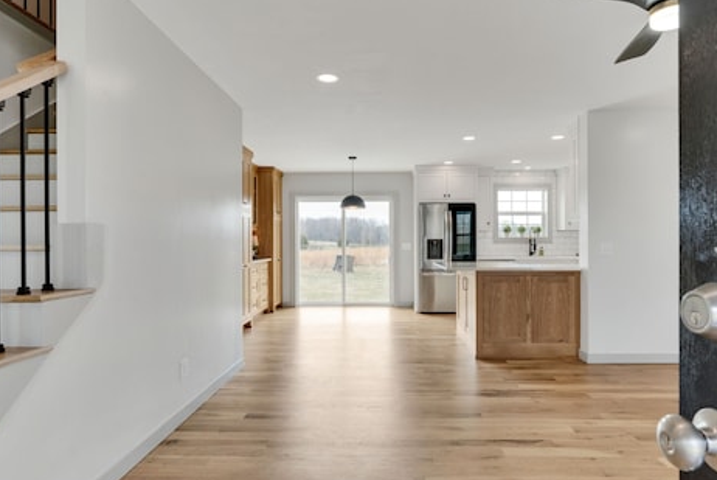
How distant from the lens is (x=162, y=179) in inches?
121

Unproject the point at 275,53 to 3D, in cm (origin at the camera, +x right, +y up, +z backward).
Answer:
(-53, 119, -338)

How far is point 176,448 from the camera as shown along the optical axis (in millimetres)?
2942

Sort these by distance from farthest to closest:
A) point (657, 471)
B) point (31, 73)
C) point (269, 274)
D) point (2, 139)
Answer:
point (269, 274)
point (2, 139)
point (657, 471)
point (31, 73)

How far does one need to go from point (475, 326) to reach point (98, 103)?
13.0 ft

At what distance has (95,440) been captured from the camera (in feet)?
7.86

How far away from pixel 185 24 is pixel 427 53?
1469mm

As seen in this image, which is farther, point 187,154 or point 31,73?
point 187,154

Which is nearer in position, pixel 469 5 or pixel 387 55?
pixel 469 5

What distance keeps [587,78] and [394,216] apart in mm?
5434

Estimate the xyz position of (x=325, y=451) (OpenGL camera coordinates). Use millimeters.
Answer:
(-180, -1158, -2846)

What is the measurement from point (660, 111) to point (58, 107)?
4.85 m

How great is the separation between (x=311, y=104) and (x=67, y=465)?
11.0 feet

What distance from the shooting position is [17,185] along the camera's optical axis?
2.63 metres

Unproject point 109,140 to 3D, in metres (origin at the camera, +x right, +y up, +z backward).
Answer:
(-1.16, 0.46, -2.49)

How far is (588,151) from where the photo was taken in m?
4.83

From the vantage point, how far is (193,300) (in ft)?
11.6

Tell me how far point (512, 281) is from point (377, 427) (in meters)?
2.51

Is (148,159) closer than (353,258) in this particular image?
Yes

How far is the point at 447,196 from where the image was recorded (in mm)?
8197

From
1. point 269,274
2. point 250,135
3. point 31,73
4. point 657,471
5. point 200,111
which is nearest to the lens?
point 31,73

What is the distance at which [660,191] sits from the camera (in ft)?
15.7

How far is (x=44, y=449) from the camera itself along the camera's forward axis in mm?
2041
